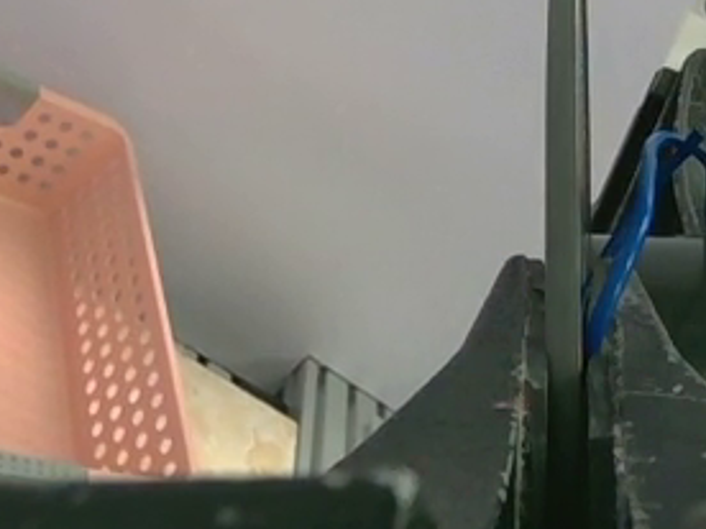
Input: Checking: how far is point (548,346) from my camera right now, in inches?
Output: about 4.2 inches
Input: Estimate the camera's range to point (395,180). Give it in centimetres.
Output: about 81.1 centimetres
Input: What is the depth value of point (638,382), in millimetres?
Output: about 96 millimetres
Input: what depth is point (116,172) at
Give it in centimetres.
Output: about 75.7 centimetres
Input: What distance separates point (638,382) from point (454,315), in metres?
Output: about 0.786 metres
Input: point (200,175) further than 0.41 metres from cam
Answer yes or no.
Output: yes
